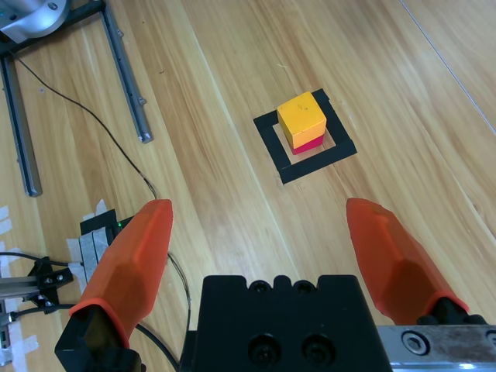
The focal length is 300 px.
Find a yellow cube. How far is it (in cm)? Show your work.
Position in the image: (302, 119)
Opposite edges: (292, 99), (312, 139)
Size in the image = √((312 - 292)² + (139 - 99)²) = 45 px
Actual size ≈ 5.1 cm
Distance from the camera = focal length × actual size / size in the image = 300 × 5.1 / 45 = 34.0 cm
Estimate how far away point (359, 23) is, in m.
0.424
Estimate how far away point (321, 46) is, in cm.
42.6
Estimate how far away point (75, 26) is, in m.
0.512
